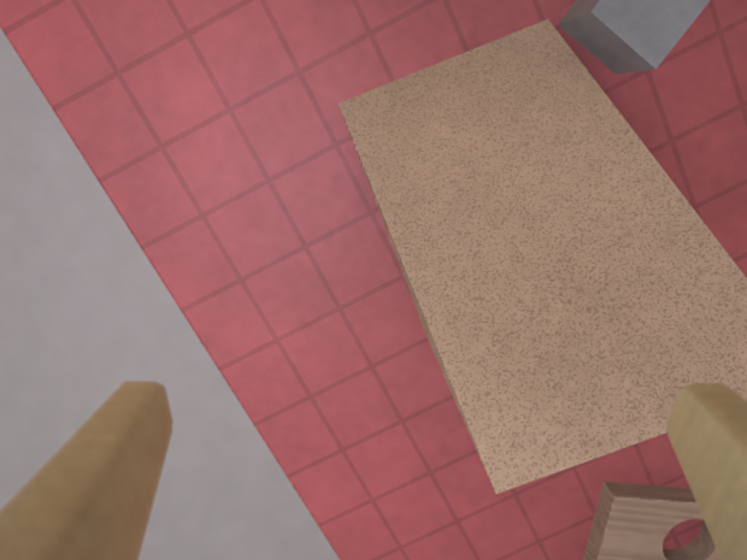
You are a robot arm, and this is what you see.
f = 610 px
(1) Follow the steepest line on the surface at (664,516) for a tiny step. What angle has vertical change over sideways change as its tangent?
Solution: 0 degrees
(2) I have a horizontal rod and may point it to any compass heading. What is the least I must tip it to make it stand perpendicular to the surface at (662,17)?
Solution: 90 degrees
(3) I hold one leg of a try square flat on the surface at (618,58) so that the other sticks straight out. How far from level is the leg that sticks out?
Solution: 0 degrees
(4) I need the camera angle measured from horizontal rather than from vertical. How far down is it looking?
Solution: 74 degrees
